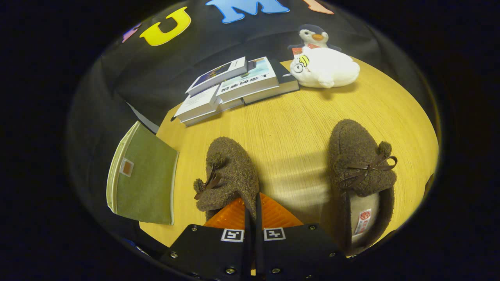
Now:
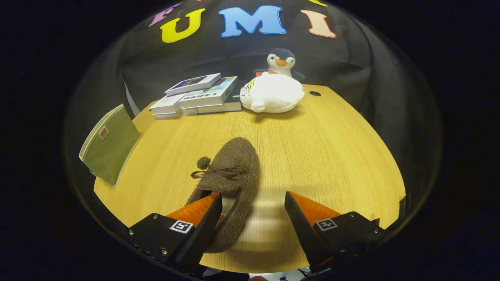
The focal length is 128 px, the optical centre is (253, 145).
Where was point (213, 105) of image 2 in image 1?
[266, 89]
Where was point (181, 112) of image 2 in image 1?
[220, 109]
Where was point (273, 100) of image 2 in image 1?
[338, 73]
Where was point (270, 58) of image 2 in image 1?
[304, 33]
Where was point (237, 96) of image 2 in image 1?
[288, 74]
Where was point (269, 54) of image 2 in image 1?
[300, 30]
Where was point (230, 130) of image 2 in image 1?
[305, 113]
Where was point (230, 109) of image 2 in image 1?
[285, 91]
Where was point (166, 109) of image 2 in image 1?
[200, 110]
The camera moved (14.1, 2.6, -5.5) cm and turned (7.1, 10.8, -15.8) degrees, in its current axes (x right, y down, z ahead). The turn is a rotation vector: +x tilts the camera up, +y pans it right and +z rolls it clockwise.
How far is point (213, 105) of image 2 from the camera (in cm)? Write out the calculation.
Same point in image 1: (266, 89)
Lens distortion: too large to triangulate
Estimated depth ~ 37.8 cm
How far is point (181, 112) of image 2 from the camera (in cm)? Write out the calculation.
Same point in image 1: (220, 109)
Lens distortion: too large to triangulate
Estimated depth ~ 42.1 cm
